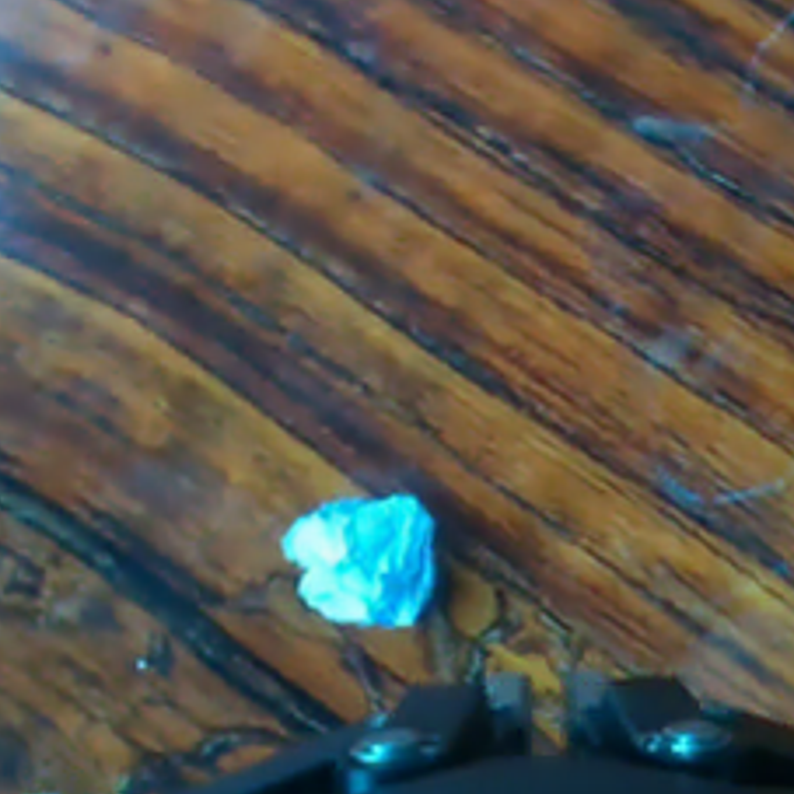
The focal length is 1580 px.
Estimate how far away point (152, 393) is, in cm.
34.7
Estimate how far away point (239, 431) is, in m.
0.344
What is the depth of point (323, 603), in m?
0.347
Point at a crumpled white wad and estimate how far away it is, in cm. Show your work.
Location: (365, 564)
Edges: (288, 561), (435, 561)
Span in pixels = 435 - 288 = 147 px
Physical span: about 3.4 cm
Distance from the camera = focal length * physical span / span in pixels = 1580 * 3.4 / 147 = 36.5 cm
